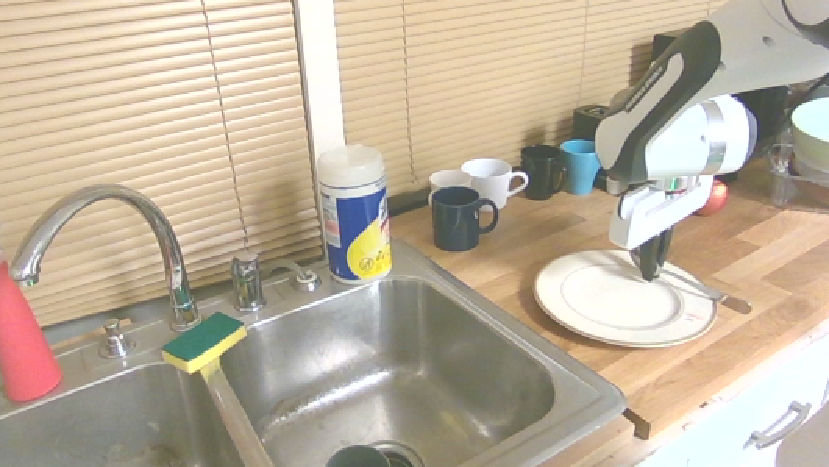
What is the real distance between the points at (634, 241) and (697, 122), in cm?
20.3
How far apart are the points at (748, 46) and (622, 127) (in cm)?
18.1
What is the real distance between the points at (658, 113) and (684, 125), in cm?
9.0
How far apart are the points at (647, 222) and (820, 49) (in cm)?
37.8
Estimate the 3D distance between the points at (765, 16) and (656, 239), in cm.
44.0
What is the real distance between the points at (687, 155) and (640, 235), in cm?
17.4
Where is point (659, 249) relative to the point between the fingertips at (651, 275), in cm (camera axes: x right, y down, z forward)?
-0.7, -4.5, -4.0
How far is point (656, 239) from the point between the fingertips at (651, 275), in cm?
8.3
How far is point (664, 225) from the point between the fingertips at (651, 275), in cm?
10.9
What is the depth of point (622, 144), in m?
0.718
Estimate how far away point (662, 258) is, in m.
0.933
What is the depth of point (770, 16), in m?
0.525
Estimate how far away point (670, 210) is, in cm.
88.2
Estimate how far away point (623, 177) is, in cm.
74.1
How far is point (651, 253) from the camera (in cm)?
92.3
